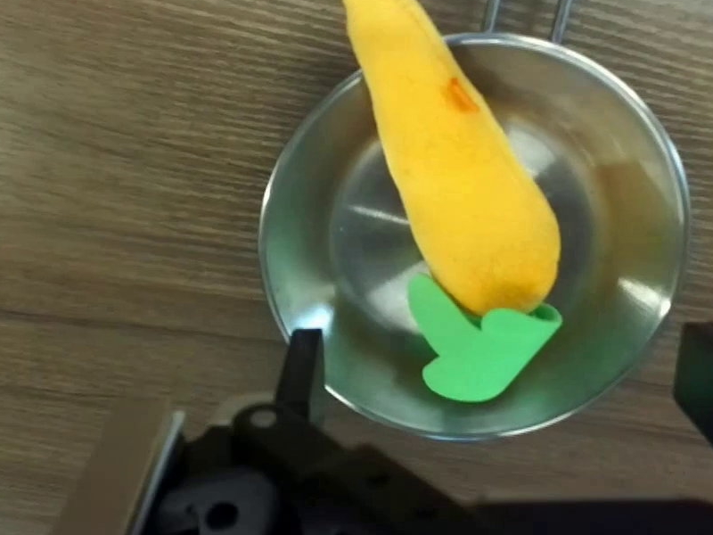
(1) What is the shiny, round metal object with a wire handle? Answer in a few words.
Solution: A metal pan
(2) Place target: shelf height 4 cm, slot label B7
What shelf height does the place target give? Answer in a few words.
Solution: 4 cm
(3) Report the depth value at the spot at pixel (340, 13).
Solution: 218mm
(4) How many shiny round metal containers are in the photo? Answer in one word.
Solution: One
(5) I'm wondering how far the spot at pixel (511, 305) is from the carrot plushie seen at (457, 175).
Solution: 41mm
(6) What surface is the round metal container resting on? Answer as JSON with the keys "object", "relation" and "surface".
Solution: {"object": "round metal container", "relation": "on", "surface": "wooden table"}
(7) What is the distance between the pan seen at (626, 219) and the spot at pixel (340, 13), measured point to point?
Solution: 117mm
